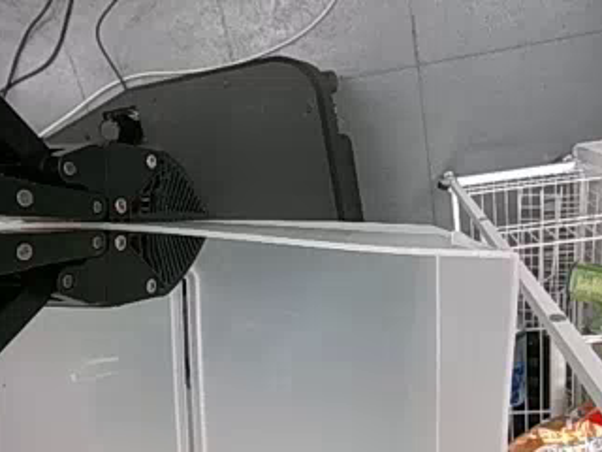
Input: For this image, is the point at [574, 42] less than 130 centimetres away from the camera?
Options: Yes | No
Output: Yes
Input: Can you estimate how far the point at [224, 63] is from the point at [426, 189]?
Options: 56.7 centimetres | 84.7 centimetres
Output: 56.7 centimetres
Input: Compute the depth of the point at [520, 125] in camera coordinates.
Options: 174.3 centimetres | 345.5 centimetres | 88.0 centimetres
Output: 88.0 centimetres
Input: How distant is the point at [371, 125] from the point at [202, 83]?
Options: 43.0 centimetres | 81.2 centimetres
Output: 43.0 centimetres
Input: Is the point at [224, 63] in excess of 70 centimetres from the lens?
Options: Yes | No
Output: Yes
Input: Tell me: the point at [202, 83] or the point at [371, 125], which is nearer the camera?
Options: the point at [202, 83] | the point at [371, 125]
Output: the point at [202, 83]
